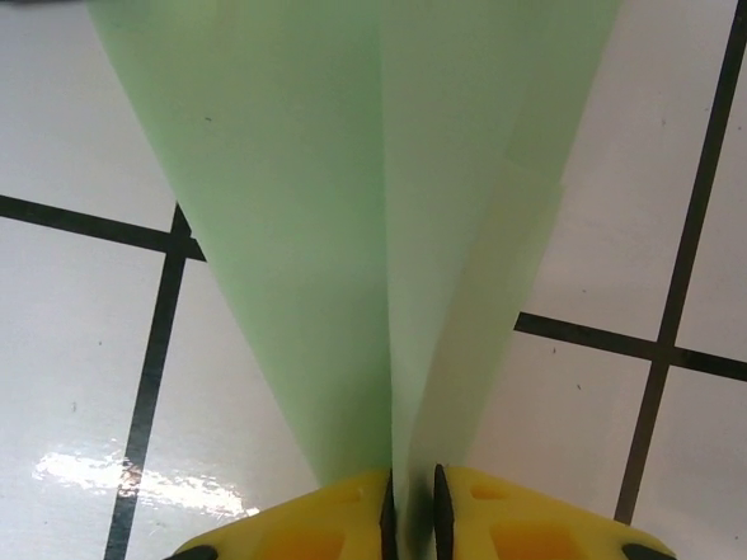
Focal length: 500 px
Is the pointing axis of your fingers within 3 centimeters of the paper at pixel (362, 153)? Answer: Nope
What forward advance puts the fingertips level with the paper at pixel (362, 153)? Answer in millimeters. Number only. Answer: 32
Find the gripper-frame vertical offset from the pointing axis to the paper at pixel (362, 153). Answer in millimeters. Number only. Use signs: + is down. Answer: -56
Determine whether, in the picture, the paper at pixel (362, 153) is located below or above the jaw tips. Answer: Above
